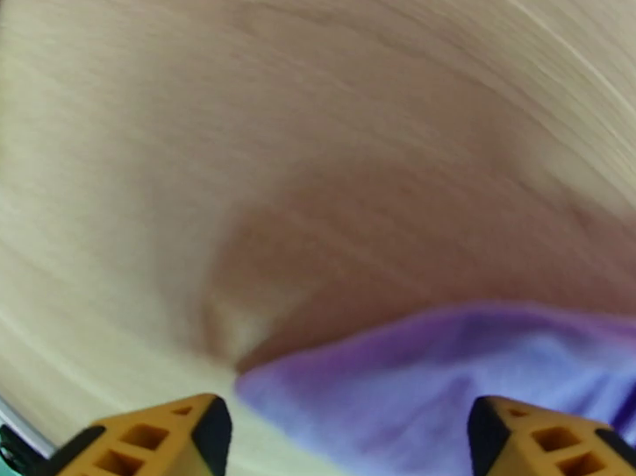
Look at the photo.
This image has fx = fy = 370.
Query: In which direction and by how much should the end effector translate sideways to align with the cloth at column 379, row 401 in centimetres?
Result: right: 0.8
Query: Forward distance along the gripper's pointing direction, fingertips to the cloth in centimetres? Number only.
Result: 1.4
